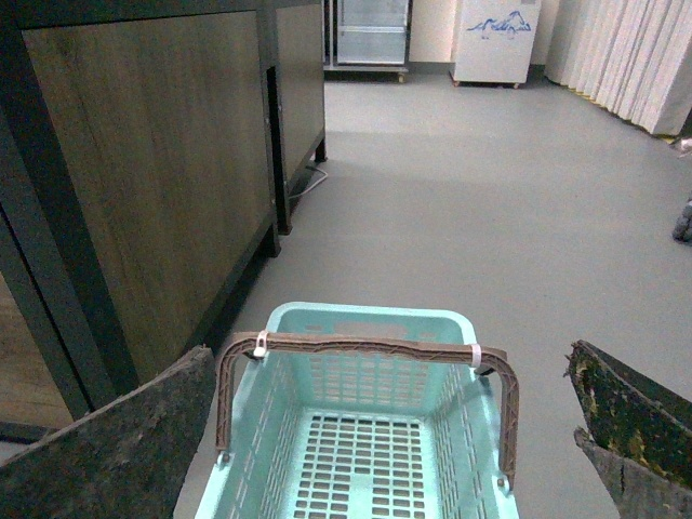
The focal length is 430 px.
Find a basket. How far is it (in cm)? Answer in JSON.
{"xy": [349, 426], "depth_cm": 67.5}
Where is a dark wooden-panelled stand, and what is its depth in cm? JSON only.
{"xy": [162, 123], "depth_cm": 55.8}
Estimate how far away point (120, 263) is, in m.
0.485
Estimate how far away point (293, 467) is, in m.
0.611
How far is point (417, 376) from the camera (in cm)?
66.2
